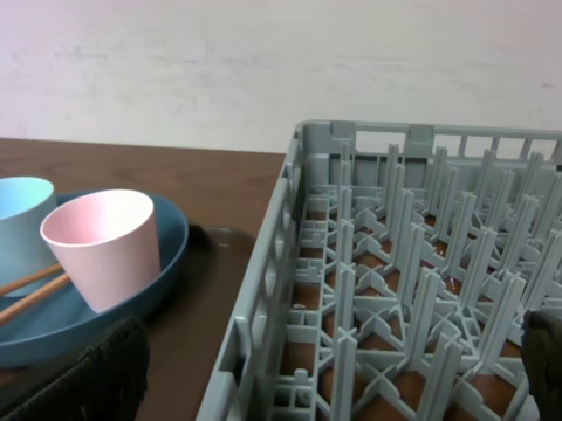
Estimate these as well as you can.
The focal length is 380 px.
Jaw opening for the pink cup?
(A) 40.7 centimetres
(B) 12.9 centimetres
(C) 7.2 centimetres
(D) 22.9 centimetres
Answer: C
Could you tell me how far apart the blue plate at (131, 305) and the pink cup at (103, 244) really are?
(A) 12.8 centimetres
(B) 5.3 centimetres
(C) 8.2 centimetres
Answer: B
